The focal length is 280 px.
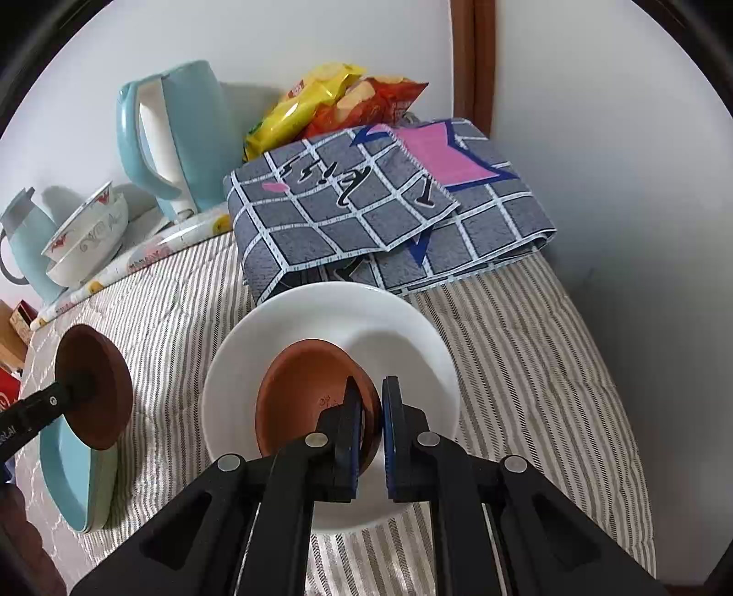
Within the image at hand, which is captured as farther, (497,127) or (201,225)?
(497,127)

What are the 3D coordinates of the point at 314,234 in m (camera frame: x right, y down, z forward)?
(-0.040, -0.054, 0.189)

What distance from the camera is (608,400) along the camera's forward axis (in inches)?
5.82

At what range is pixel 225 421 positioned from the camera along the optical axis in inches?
4.63

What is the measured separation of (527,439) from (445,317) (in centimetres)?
10.4

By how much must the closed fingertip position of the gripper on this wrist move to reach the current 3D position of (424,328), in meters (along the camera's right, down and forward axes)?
(0.024, -0.029, 0.002)

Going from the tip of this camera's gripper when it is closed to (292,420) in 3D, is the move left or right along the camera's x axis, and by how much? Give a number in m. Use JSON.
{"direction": "left", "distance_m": 0.040}

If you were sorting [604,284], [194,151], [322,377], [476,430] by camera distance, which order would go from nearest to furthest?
[322,377] < [476,430] < [194,151] < [604,284]

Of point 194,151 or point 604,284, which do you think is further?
point 604,284

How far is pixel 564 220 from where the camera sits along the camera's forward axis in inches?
12.05

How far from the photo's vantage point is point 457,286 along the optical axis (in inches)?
8.36

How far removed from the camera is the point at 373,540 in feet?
0.40

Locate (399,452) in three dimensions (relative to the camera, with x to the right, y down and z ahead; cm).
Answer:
(0.8, 4.1, 7.6)

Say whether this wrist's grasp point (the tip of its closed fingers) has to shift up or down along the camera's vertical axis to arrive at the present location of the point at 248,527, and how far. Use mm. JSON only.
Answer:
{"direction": "down", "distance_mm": 22}

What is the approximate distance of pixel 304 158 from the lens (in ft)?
0.75

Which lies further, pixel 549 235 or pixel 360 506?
pixel 549 235

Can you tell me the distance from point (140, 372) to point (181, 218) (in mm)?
182

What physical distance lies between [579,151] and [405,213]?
251 millimetres

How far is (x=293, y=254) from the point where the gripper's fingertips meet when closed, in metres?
0.10

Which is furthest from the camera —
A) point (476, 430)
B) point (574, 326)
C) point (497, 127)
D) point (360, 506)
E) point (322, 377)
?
point (497, 127)

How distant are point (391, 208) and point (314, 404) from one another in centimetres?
16.4

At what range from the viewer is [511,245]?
0.20 m

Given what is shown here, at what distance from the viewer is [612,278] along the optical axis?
248mm

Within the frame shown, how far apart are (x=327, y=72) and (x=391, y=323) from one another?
320 mm

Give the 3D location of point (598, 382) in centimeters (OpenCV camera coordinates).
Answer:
(17.2, 5.3, 15.8)

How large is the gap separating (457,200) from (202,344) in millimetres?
248

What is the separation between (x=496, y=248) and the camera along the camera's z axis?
19.9 cm
